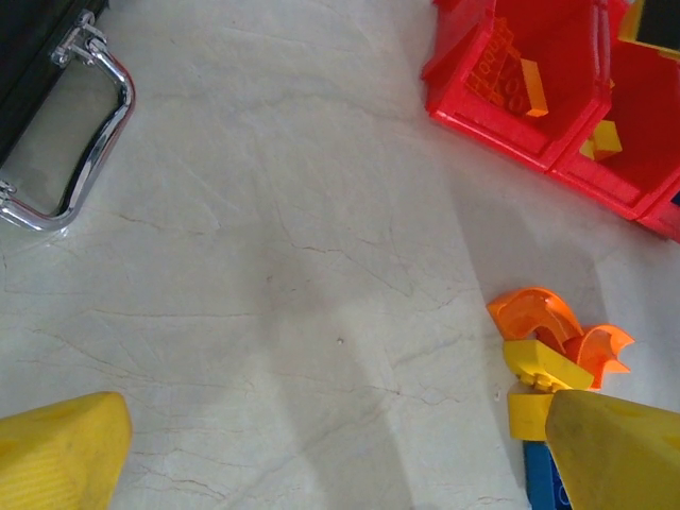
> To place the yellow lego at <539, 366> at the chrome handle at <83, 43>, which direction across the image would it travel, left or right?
left
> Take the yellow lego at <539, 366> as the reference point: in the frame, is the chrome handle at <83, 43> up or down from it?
up
